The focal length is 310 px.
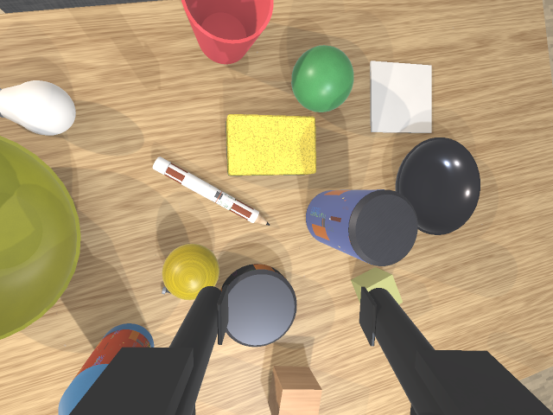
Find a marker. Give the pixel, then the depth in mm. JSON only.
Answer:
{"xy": [208, 191], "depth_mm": 329}

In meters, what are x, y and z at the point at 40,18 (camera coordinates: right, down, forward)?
(-0.231, -0.184, 0.300)

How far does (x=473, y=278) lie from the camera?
1.412 ft

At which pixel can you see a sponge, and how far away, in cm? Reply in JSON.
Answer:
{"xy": [270, 144], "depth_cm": 32.6}

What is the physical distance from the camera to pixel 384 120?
0.384m

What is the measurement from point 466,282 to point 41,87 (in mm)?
537

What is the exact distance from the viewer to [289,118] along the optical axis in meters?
0.329

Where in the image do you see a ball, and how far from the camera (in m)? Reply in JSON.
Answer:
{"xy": [190, 271], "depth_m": 0.289}

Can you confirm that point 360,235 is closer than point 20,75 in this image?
Yes

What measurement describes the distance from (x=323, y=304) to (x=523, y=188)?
13.27 inches

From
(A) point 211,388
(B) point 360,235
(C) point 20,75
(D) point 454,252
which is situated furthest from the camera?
(D) point 454,252

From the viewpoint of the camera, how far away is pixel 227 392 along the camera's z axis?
36.0 centimetres

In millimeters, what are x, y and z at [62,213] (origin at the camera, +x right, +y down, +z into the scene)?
(-207, 6, 297)

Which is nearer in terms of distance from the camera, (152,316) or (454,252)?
(152,316)

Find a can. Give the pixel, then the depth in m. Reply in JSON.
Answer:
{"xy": [365, 224], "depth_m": 0.254}

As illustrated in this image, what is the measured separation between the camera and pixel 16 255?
302 millimetres

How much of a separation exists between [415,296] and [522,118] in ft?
0.966

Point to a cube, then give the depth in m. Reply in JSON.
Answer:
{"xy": [377, 281], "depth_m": 0.358}

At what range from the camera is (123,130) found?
0.321m

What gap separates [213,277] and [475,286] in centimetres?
36.7

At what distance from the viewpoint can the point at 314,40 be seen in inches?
14.24

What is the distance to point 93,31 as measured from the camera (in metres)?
0.310
